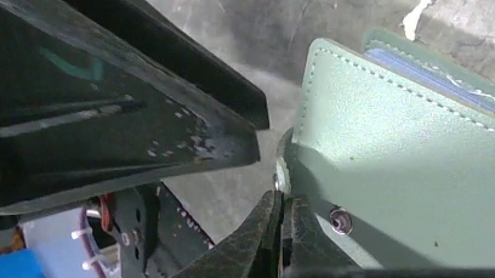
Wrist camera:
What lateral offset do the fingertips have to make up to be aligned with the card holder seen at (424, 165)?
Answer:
right by 34 mm
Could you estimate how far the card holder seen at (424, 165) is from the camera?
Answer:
about 123 mm
